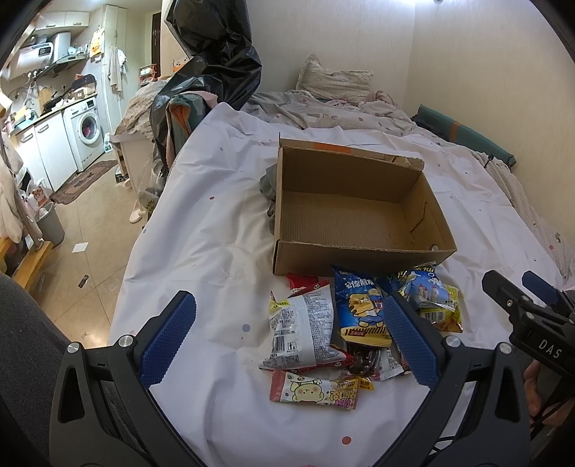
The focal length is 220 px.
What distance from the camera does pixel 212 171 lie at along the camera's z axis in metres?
0.46

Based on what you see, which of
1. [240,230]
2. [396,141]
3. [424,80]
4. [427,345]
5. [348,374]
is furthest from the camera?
[424,80]

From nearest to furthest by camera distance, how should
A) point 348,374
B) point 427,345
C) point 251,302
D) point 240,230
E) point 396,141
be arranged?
point 427,345
point 348,374
point 251,302
point 240,230
point 396,141

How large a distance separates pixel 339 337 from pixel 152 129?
802 mm

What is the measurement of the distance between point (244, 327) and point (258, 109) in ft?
3.15

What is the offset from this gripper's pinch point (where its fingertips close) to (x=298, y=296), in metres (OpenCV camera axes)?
(0.011, 0.041, 0.115)

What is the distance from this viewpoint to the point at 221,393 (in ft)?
0.60

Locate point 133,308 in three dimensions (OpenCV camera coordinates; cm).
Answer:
(-22.5, 11.3, 24.7)

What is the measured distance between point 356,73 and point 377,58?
1.030 ft

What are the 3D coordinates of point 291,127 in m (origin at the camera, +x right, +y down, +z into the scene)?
(0.014, -0.444, 0.886)

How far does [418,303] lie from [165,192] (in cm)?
47.6

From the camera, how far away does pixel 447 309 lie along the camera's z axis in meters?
0.20

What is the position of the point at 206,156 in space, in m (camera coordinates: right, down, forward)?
(-0.192, -0.173, 0.474)

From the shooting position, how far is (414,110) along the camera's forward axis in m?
1.48

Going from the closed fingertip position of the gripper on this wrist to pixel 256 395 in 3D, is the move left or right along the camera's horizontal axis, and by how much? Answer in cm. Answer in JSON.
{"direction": "left", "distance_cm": 3.4}

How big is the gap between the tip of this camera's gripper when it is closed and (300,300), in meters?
0.12

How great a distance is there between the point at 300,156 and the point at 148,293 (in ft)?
1.08

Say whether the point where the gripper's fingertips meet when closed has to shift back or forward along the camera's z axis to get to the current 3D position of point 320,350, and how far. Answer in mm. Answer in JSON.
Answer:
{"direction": "forward", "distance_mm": 66}

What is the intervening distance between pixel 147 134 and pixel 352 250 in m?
0.80

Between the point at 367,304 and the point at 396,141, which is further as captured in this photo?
the point at 396,141

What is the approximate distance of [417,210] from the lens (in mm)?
384

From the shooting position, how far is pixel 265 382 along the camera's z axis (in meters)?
0.20

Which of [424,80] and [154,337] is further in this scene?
[424,80]

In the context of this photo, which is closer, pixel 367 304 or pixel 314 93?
pixel 367 304

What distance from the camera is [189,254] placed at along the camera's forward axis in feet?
1.11

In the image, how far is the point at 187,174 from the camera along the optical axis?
42.3cm

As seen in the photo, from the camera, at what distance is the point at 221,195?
1.458 feet
